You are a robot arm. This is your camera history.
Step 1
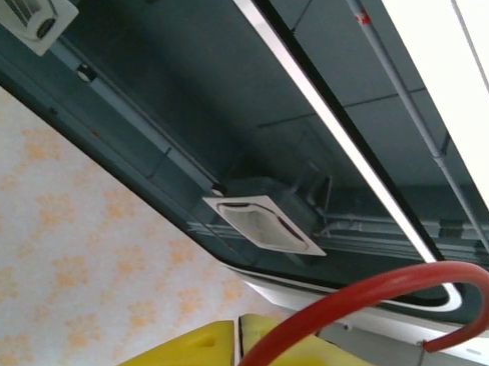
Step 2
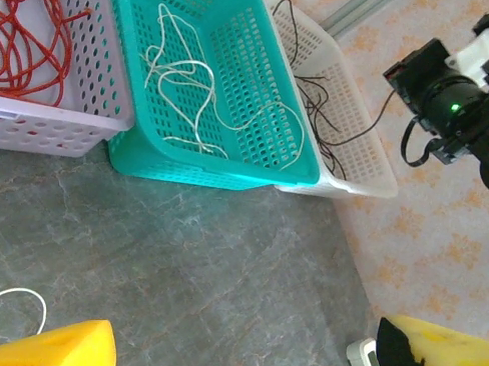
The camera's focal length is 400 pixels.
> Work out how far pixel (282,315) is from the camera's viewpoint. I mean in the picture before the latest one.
It's about 86.0 cm away.
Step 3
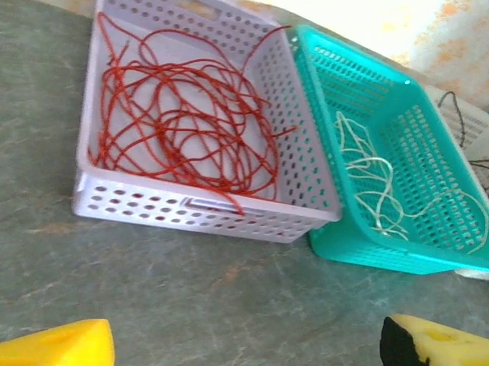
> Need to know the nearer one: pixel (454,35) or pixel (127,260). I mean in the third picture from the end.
Pixel (127,260) is closer.
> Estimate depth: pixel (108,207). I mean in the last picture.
I'd estimate 33.3 cm.
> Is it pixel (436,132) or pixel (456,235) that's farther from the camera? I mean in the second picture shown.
Looks like pixel (456,235).
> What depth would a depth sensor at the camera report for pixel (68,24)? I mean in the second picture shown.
It's about 40.6 cm away.
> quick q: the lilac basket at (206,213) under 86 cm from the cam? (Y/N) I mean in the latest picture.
Y.
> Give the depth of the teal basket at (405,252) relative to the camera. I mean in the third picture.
37.9 cm.
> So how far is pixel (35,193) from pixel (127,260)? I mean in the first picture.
17.4 cm or so.
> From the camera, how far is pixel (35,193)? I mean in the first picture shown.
Its depth is about 53.9 cm.
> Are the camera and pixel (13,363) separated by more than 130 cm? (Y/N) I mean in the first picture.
N.
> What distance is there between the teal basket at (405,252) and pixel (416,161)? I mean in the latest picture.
About 27.7 cm, straight-line.
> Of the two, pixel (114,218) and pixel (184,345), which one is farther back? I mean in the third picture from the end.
That would be pixel (114,218).
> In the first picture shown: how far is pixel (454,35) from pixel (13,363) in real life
Approximately 145.3 cm.
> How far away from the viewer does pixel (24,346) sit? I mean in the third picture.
7.5 cm.
